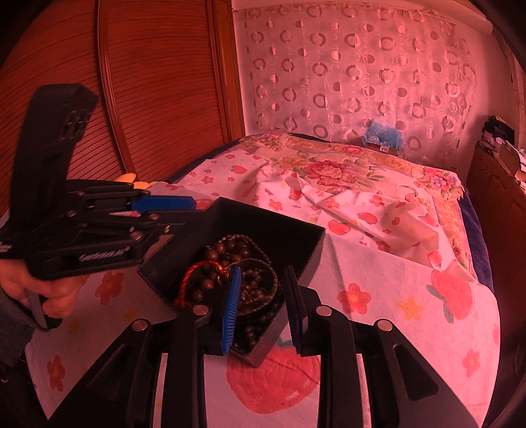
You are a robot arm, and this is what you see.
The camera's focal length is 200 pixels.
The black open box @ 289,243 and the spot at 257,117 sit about 2.18 meters from each other.
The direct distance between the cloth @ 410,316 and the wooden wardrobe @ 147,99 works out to 1.09 meters.
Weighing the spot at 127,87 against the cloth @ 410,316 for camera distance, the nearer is the cloth @ 410,316.
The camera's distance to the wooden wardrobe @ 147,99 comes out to 0.70 meters.
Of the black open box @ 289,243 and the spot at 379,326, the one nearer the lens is the spot at 379,326.
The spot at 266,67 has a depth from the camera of 1.60 meters.
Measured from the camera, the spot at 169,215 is 0.13 meters away.
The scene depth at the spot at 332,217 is 0.66 meters.
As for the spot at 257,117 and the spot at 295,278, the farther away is the spot at 257,117.
